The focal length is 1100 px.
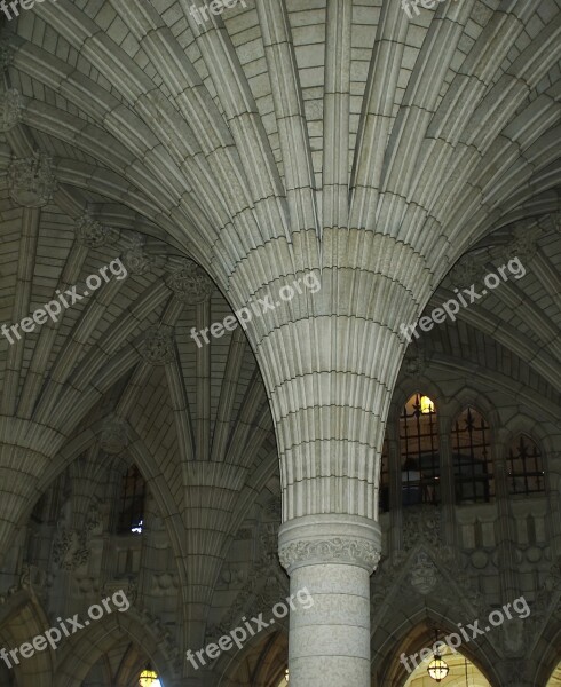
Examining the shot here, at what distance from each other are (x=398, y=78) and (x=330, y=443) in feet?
17.2

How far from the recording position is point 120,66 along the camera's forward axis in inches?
641

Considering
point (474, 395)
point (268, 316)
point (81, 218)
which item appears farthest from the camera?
point (474, 395)

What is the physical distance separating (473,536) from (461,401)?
331 centimetres

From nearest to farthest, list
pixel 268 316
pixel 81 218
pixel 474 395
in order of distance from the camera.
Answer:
pixel 268 316 < pixel 81 218 < pixel 474 395

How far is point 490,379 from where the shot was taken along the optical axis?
2506cm

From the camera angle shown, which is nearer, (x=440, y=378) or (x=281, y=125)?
(x=281, y=125)

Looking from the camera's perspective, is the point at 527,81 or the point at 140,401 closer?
the point at 527,81

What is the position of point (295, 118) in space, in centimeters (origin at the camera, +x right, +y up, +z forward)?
(21, 308, 1503)

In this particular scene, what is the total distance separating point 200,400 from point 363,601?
39.6 ft

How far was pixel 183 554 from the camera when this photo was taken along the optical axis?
81.6 feet

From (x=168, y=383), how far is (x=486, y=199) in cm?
1053

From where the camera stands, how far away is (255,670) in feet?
90.2

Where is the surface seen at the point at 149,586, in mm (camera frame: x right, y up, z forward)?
(-3113, -5777, 26031)

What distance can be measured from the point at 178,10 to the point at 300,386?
19.6 ft

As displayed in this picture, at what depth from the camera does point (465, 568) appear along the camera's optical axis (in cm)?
2336

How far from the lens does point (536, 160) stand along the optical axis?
16859 mm

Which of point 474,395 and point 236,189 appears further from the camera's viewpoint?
point 474,395

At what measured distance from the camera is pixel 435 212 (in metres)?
15.1

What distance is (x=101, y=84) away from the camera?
17125 mm

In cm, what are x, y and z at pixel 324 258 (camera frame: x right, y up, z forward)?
(58, 112, 1445)

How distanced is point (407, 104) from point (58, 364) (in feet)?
33.6

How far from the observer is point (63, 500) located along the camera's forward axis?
90.2 feet
